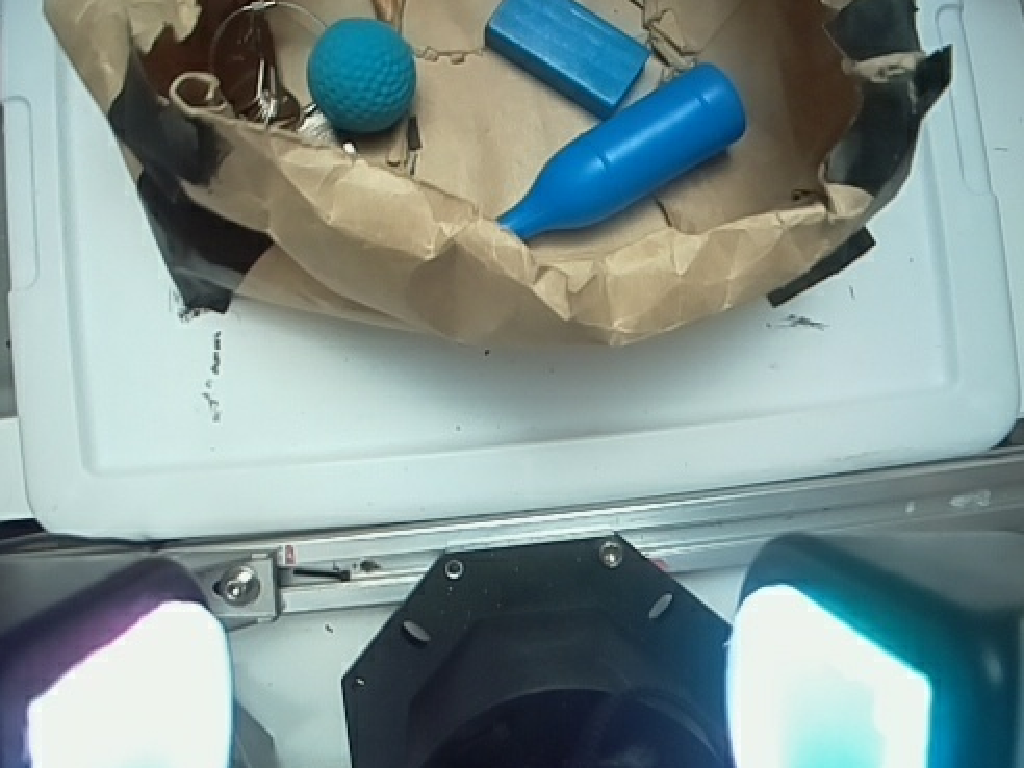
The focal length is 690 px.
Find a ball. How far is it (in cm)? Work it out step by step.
Position in the image: (361, 73)
Edge pixels: (361, 19), (361, 136)
Apparent span = 136 - 19 = 117 px
Physical span ≈ 4.3 cm
Distance = focal length * physical span / apparent span = 690 * 4.3 / 117 = 25.4 cm
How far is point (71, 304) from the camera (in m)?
0.296
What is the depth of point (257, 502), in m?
0.285
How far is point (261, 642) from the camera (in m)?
0.286
